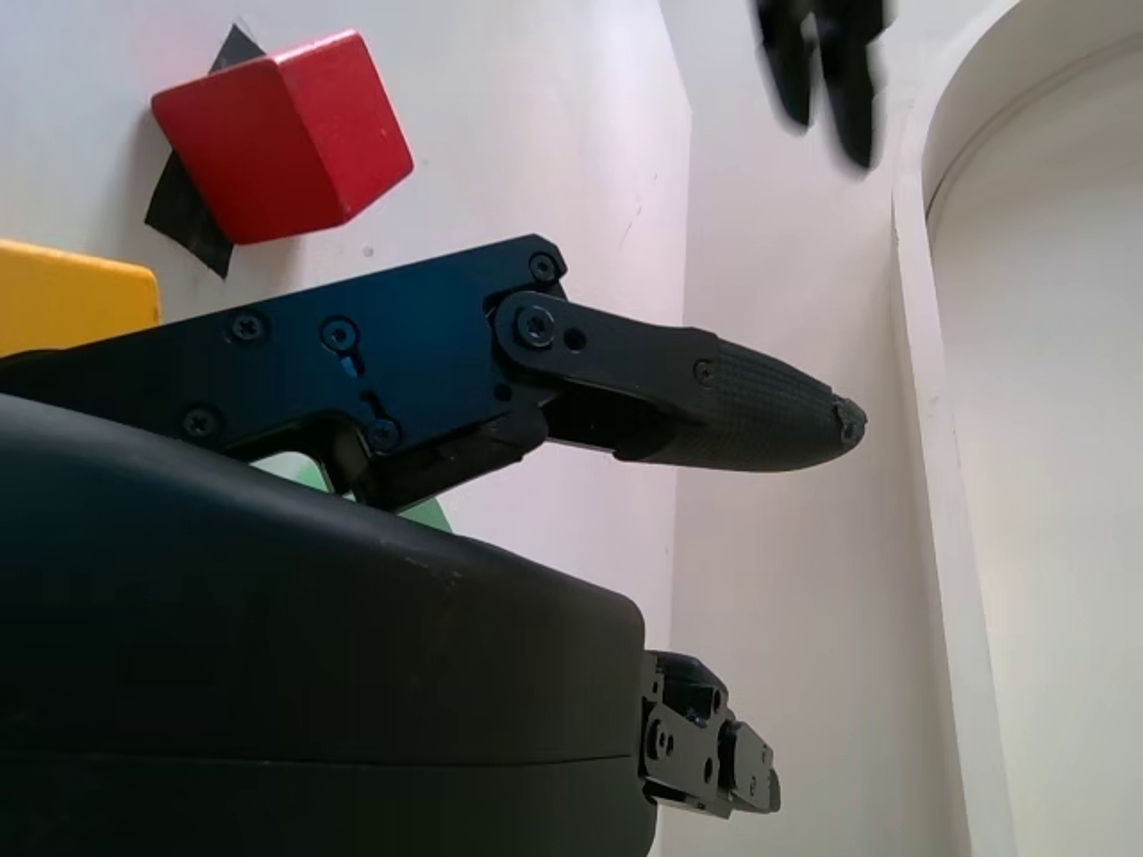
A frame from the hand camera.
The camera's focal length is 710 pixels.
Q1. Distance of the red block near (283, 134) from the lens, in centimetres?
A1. 19.5

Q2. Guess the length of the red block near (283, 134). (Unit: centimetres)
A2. 6.5

